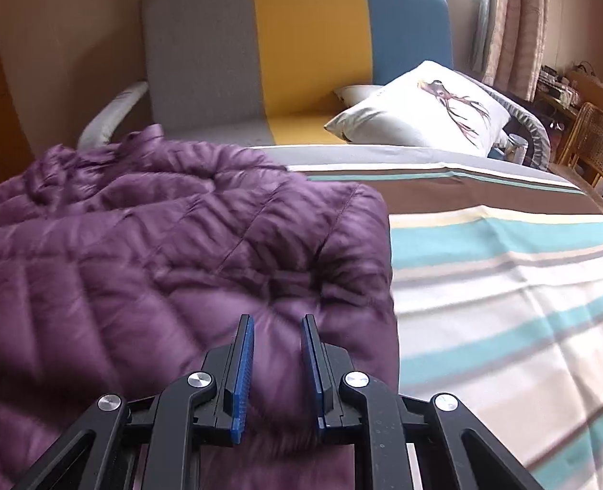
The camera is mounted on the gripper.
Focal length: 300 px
Does pixel (412, 140) or pixel (265, 195) sit farther from the camera?
(1) pixel (265, 195)
(2) pixel (412, 140)

(2)

Does pixel (366, 40) or pixel (427, 264) sit farther from the camera?
(1) pixel (366, 40)
(2) pixel (427, 264)

(1)

Does pixel (442, 64) or pixel (178, 264) sit farther from the camera?
(1) pixel (442, 64)
(2) pixel (178, 264)

(1)

Roughly how far is pixel (434, 201) from pixel (412, 140) in the actual scene?
(1) 33.5 centimeters
(2) 18.2 centimeters

(1)

How far from the camera would you say pixel (434, 201) is?
(1) 17.0 centimeters
(2) 25.6 centimeters

(2)

